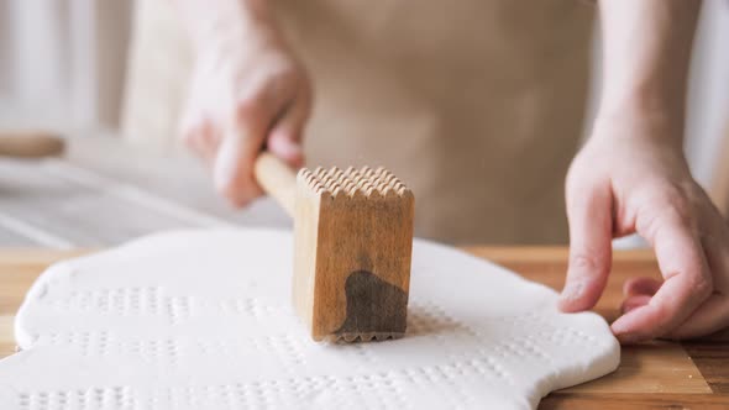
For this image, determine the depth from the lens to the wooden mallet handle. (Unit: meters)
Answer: 0.772 m
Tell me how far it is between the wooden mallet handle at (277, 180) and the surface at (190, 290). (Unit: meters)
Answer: 0.093 m
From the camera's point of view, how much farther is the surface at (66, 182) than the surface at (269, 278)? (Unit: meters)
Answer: 0.248 m
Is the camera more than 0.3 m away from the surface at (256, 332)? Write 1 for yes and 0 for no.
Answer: 1
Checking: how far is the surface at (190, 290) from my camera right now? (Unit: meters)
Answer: 0.709 m
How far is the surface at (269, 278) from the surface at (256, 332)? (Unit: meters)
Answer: 0.068 m
